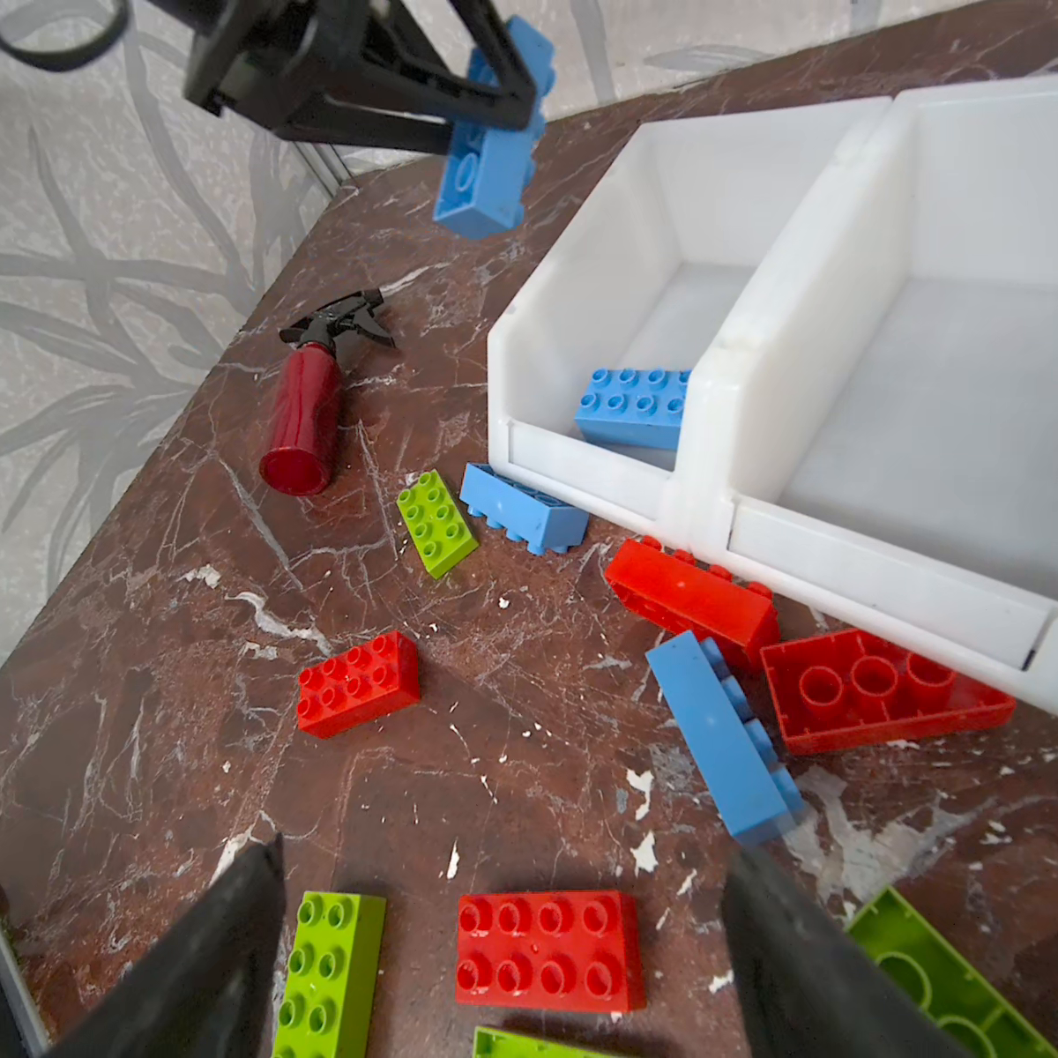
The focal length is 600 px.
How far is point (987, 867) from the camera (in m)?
0.176
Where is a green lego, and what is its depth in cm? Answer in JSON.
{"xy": [337, 942], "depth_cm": 24.2}
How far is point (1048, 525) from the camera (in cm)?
20.7
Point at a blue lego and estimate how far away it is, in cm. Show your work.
Position in the image: (755, 791)
Endpoints: (692, 754), (757, 722)
Size in the image = √((757 − 692)² + (754 − 722)²) = 72 px
Actual size ≈ 2.4 cm
Depth = focal length × actual size / size in the image = 600 × 2.4 / 72 = 20.0 cm
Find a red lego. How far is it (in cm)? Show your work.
Position in the image: (548, 949)
Endpoints: (458, 951), (638, 951)
Size in the image = 638 − 458 = 180 px
Actual size ≈ 6.5 cm
Depth = focal length × actual size / size in the image = 600 × 6.5 / 180 = 21.7 cm
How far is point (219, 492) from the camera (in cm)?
50.6
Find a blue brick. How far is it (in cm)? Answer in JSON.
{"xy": [537, 519], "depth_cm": 28.2}
